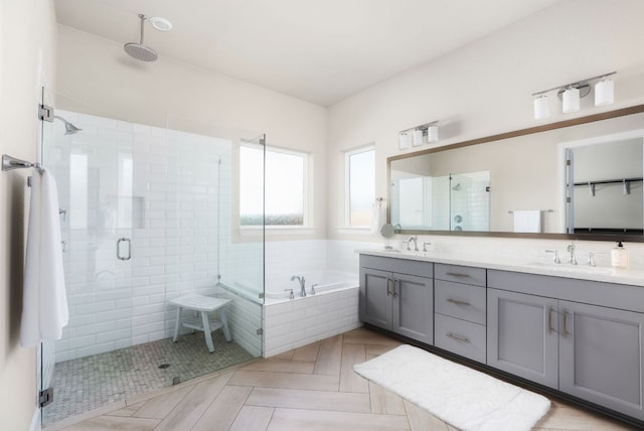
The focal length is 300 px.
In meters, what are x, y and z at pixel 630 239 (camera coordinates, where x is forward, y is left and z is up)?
(1.96, -2.03, -0.16)

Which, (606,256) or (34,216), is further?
(606,256)

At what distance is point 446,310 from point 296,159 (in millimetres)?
2694

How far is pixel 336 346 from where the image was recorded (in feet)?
9.09

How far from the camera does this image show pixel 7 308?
121 centimetres

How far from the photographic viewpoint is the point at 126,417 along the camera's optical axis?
1796 millimetres

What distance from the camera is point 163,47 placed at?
2.87 meters

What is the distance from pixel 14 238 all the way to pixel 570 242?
10.9 feet

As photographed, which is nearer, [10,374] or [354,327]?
[10,374]

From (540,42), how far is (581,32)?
0.81 ft

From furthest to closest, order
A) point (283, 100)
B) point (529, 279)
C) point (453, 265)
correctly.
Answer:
point (283, 100), point (453, 265), point (529, 279)

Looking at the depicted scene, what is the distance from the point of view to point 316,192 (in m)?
4.22

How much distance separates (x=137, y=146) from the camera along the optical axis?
284 centimetres

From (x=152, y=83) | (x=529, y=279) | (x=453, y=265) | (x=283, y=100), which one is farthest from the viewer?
(x=283, y=100)

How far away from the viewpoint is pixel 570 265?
2.13 m

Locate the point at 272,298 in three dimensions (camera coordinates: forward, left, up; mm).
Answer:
(2719, 453, -755)

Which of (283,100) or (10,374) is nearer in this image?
(10,374)

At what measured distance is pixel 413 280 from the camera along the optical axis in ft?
8.95

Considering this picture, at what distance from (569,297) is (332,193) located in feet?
9.46

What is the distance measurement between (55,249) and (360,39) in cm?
275

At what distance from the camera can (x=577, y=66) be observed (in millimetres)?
2217

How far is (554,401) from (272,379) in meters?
1.91

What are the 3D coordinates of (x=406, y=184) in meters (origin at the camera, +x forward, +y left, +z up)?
(3.35, -0.94, 0.34)
